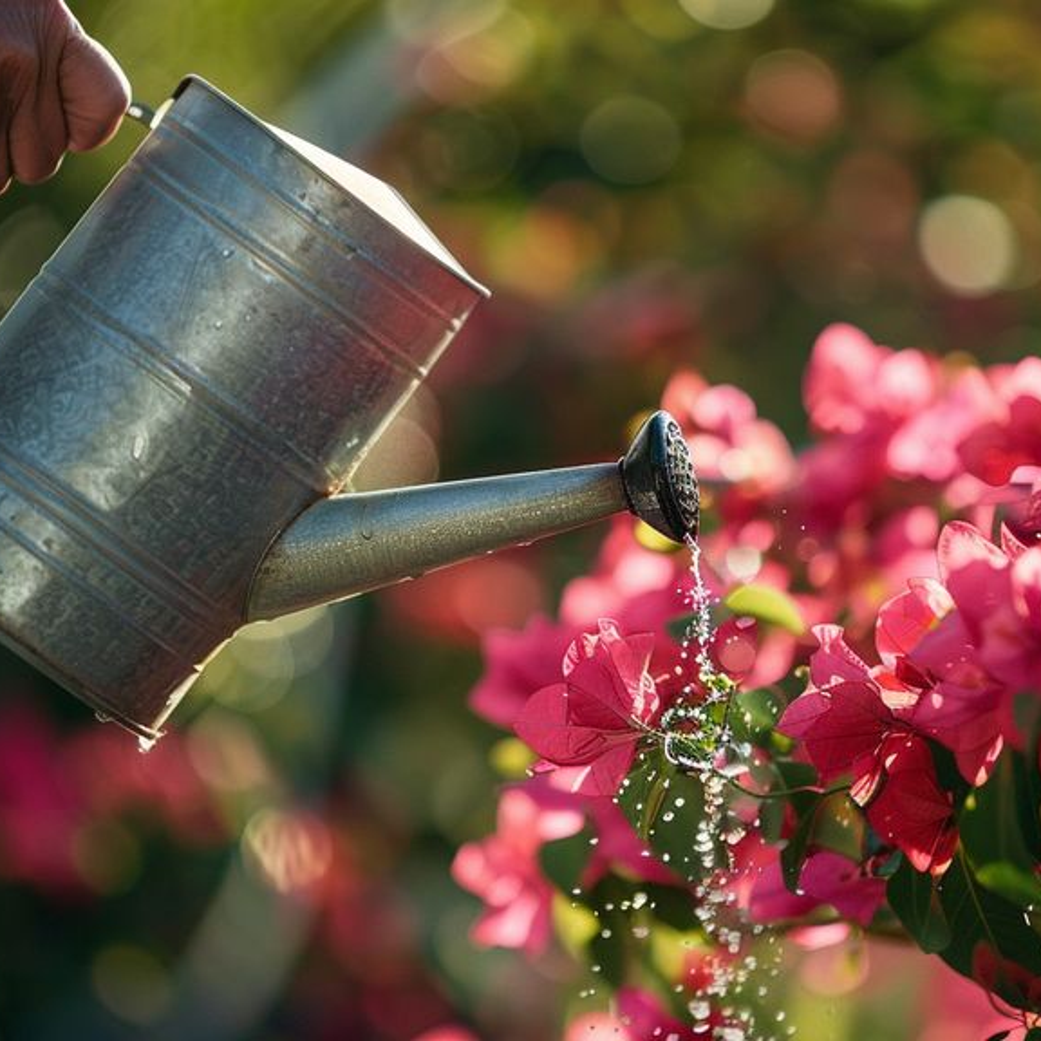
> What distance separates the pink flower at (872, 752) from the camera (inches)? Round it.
32 in
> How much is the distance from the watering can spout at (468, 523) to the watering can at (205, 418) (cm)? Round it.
10 cm
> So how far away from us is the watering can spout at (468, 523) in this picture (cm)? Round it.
94 cm
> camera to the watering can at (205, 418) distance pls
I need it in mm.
922 mm
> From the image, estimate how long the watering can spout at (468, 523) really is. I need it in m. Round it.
0.15 m
